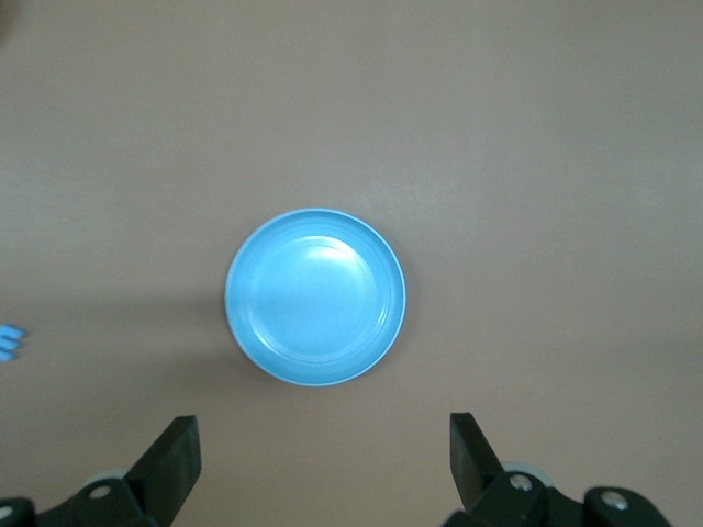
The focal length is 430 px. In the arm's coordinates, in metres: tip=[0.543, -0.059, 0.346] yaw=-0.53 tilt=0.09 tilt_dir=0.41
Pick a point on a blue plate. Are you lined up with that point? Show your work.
Blue plate: pixel (315, 296)
Where the gripper would land: (327, 304)
Error right in the picture ≈ -0.013 m
Error up in the picture ≈ 0.010 m
Picture right, in the arm's axes = (cos(yaw), sin(yaw)) = (cos(-0.53), sin(-0.53)) = (0.863, -0.506)
Picture up, in the arm's axes = (-sin(yaw), cos(yaw)) = (0.506, 0.863)
Move = error right × picture right + error up × picture up = -0.013 × (0.863, -0.506) + 0.010 × (0.506, 0.863) = (-0.006, 0.015) m
Target = tip + move = (0.543, -0.059) + (-0.006, 0.015) = (0.537, -0.044) m
Distance to move = √((-0.006)² + 0.015²) = 0.016 m
Lined up (within 0.02 m)? 0.016 < 0.02, so yes
